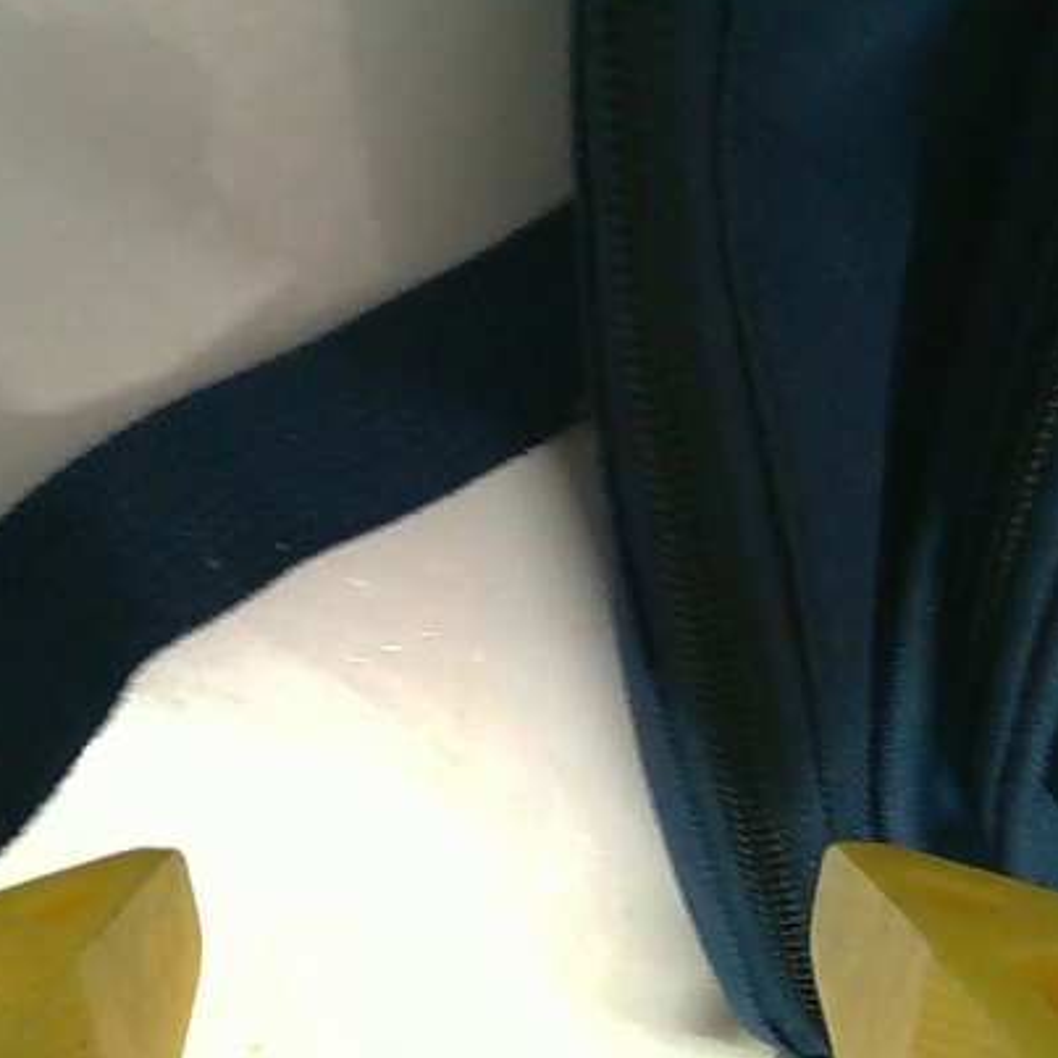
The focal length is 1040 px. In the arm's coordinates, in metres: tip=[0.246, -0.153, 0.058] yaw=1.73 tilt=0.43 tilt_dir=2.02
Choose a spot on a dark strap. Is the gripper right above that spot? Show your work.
Dark strap: pixel (145, 581)
Where the gripper would land: (370, 696)
Offset right in the picture ≈ -0.025 m
Offset up in the picture ≈ 0.021 m
Picture right, in the arm's axes = (cos(yaw), sin(yaw)) = (cos(1.73), sin(1.73)) = (-0.159, 0.987)
Picture up, in the arm's axes = (-sin(yaw), cos(yaw)) = (-0.987, -0.159)
Move = offset right × picture right + offset up × picture up = -0.025 × (-0.159, 0.987) + 0.021 × (-0.987, -0.159) = (-0.017, -0.028) m
New position = tip + move = (0.246, -0.153) + (-0.017, -0.028) = (0.229, -0.181) m
Distance to move = √((-0.017)² + (-0.028)²) = 0.033 m
Lined up (within 0.02 m)? 0.033 ≥ 0.02, so no
